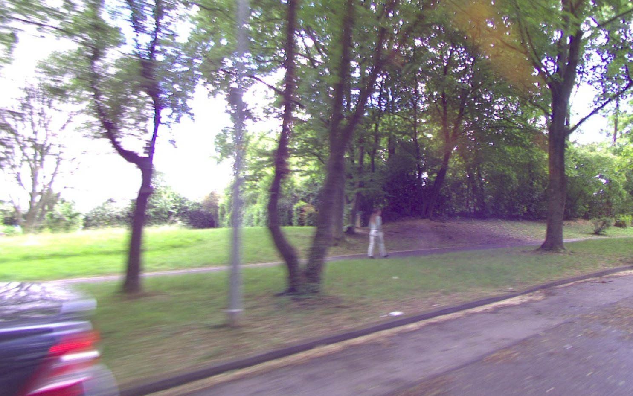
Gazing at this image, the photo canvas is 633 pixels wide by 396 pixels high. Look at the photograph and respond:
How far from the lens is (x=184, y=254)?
43.4ft

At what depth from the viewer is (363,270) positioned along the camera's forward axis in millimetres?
8963

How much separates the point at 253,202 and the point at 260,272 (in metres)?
26.5

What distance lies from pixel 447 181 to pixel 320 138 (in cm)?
1074

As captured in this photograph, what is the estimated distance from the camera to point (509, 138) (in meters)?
21.9

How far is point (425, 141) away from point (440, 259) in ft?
50.3

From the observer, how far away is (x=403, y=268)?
9855 millimetres

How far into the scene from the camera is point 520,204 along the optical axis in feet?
93.1

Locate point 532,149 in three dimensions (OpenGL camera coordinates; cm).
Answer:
(1142, 246, -2186)

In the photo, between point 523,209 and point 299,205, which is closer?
point 299,205

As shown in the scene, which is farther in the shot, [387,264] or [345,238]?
[345,238]

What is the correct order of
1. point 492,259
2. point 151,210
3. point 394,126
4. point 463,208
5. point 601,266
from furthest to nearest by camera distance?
point 463,208 → point 394,126 → point 492,259 → point 601,266 → point 151,210

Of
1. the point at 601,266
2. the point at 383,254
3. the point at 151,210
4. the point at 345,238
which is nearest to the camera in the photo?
the point at 151,210

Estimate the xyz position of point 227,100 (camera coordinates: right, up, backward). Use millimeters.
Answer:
(-1054, 1116, -5107)

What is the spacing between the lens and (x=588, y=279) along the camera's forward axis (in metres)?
8.68

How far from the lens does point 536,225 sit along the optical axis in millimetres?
25797

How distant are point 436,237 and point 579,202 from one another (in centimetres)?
1744

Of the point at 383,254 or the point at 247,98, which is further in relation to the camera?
the point at 383,254

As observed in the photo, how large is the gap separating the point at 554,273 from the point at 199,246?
35.0 feet

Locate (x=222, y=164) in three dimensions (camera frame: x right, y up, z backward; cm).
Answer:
(-500, 173, -2282)

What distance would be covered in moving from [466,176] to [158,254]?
23563 mm

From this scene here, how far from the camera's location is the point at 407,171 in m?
30.3

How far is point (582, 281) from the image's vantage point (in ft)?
27.8
